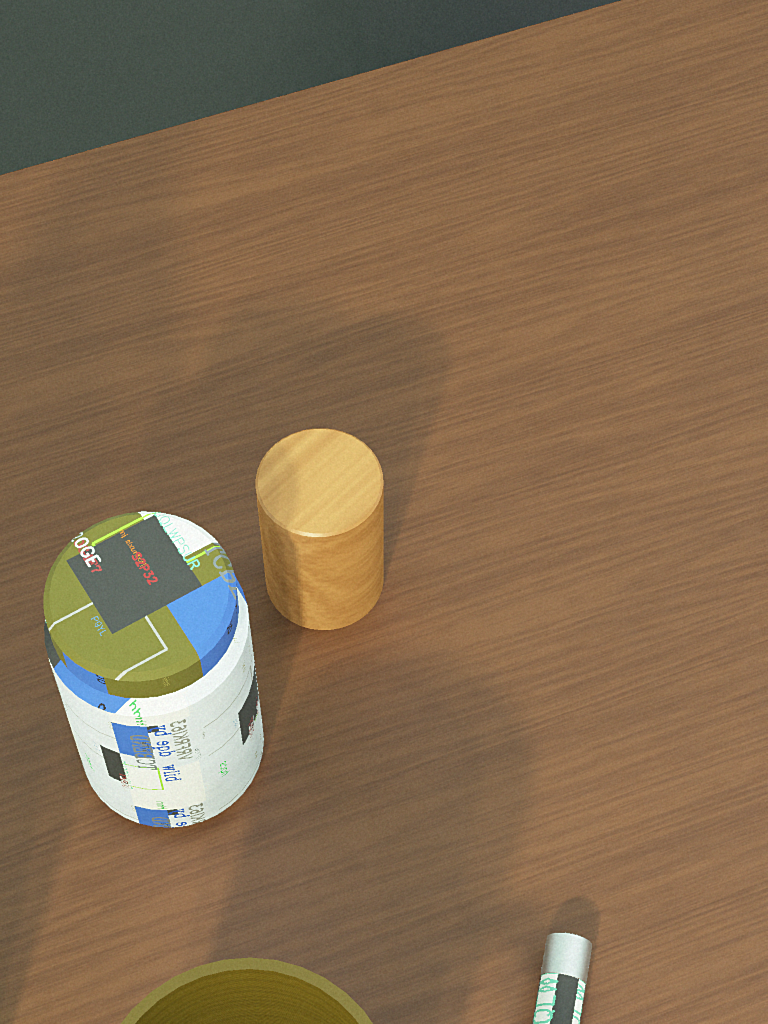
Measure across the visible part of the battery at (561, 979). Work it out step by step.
True size: about 1.4 cm
Endpoints: (540, 976), (585, 984)
Size in the image = sqrt((585 - 540)^2 + (984 - 976)^2) = 46 px
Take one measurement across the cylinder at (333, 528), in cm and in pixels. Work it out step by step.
True size: about 4.0 cm
Endpoints: (260, 530), (383, 527)
Size in the image = sqrt((383 - 260)^2 + (530 - 527)^2) = 123 px
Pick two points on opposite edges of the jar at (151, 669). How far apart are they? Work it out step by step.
True size: about 5.9 cm
Endpoints: (56, 682), (253, 656)
Size in the image = sqrt((253 - 56)^2 + (682 - 656)^2) = 199 px
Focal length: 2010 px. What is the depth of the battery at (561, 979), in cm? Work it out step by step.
Distance from the camera = focal length * true size / size in the image = 2010 * 1.4 / 46 = 61.2 cm
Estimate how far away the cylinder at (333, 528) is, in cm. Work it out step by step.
Distance from the camera = focal length * true size / size in the image = 2010 * 4.0 / 123 = 65.4 cm
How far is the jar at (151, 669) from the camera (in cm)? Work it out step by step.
Distance from the camera = focal length * true size / size in the image = 2010 * 5.9 / 199 = 59.6 cm
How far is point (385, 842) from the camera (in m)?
0.652
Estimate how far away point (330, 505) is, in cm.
64.1
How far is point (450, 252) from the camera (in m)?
0.775
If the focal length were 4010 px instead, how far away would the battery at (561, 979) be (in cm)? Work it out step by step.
Distance from the camera = focal length * true size / size in the image = 4010 * 1.4 / 46 = 122.0 cm
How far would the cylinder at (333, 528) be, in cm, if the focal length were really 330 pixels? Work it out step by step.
Distance from the camera = focal length * true size / size in the image = 330 * 4.0 / 123 = 10.7 cm
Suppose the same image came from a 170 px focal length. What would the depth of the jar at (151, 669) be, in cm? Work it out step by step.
Distance from the camera = focal length * true size / size in the image = 170 * 5.9 / 199 = 5.0 cm
